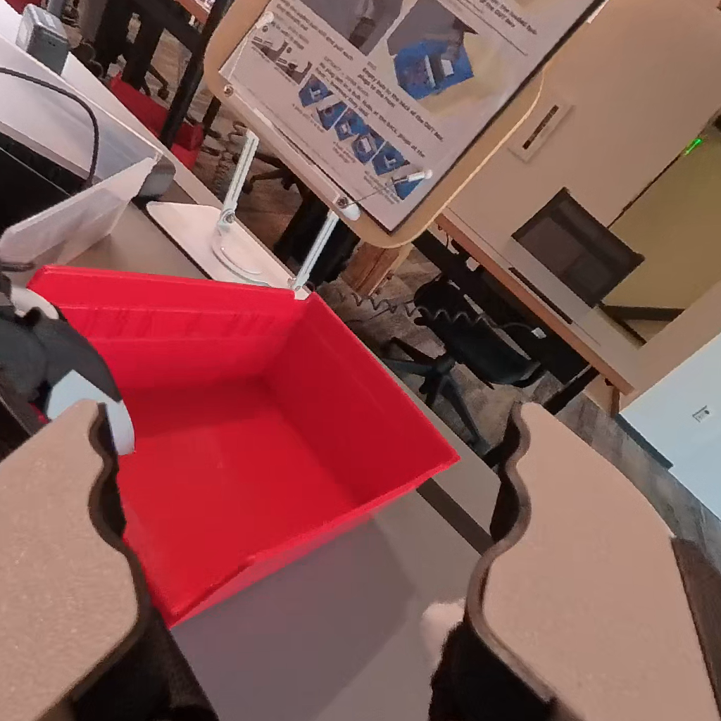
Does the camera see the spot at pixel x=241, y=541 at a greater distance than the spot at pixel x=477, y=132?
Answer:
No.
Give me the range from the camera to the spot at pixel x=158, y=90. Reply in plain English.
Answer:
350 cm from the camera.
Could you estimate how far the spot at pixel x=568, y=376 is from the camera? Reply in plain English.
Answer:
180 cm from the camera.
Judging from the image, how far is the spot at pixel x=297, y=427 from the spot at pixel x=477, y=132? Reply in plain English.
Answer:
Looks like 34 cm.
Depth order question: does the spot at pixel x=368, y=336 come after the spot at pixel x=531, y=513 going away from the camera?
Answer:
Yes.
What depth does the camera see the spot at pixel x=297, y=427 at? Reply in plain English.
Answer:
It's roughly 55 cm from the lens.
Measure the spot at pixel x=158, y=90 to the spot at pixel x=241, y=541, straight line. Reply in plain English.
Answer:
Around 369 cm.
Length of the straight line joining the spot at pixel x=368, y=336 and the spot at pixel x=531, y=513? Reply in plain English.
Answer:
Around 272 cm.
